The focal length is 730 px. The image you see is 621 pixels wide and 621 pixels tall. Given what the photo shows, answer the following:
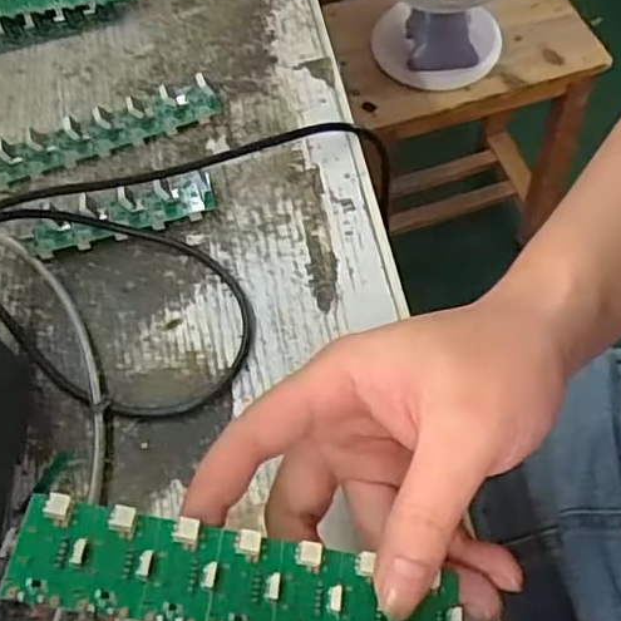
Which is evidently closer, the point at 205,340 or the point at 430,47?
the point at 205,340

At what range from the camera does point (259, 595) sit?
0.229 metres

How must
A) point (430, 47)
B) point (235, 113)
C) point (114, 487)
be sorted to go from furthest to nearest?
point (430, 47) > point (235, 113) > point (114, 487)

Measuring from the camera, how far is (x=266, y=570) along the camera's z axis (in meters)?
0.234

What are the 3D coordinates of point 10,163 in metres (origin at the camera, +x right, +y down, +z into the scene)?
(-0.167, -0.082, 0.404)

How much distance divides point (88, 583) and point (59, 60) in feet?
1.131

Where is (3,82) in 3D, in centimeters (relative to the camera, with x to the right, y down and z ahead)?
(-19.0, -14.1, 44.7)

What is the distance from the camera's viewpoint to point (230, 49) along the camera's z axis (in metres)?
0.442

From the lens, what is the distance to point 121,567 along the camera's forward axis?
0.733 ft

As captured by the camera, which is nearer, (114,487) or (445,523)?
(445,523)

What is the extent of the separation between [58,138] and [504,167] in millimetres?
848

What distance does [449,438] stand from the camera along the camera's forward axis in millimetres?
232

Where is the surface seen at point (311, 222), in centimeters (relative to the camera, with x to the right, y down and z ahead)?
(0.1, -4.5, 37.6)

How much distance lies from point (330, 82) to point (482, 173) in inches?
29.49

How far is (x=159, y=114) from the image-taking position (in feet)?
1.357

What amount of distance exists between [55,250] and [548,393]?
0.255 meters

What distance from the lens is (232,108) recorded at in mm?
416

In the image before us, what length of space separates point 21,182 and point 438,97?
0.548 meters

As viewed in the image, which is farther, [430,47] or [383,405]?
[430,47]

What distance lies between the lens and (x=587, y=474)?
415mm

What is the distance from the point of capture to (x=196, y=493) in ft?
0.788

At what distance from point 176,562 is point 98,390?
0.126m

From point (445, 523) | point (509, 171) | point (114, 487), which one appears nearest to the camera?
point (445, 523)
